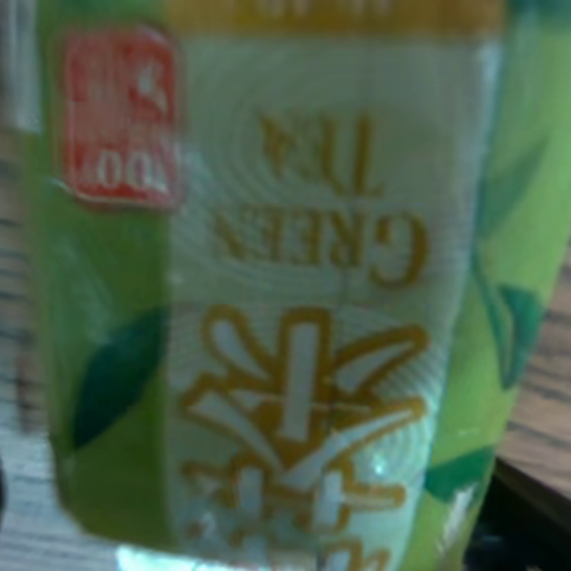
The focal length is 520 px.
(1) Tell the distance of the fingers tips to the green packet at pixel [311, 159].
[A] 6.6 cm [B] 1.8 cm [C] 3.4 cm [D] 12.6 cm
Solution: A
